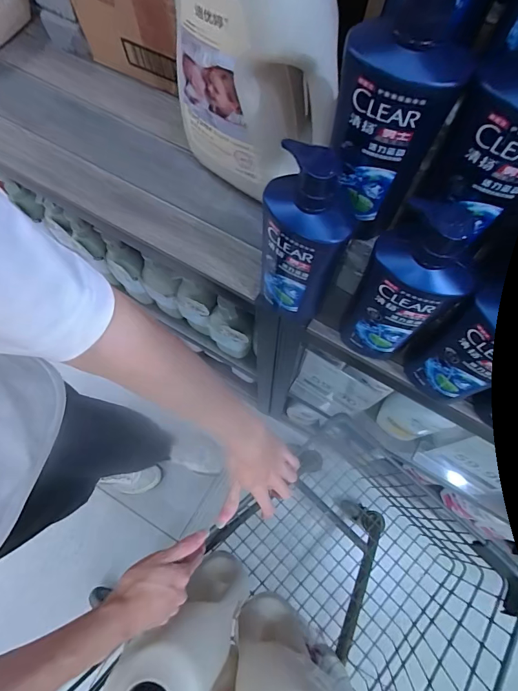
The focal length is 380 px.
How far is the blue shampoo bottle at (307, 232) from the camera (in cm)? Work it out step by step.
Edge pixels: (311, 144), (305, 324)
Real span ~ 18.9 cm
Apparent span = sqrt((311 - 305)**2 + (324 - 144)**2) = 180 px
Depth = focal length * real span / apparent span = 380 * 18.9 / 180 = 39.9 cm
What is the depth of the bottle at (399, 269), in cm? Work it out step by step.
Edge pixels: (450, 202), (384, 358)
Real span ~ 17.1 cm
Apparent span = sqrt((450 - 384)**2 + (358 - 202)**2) = 169 px
Depth = focal length * real span / apparent span = 380 * 17.1 / 169 = 38.4 cm
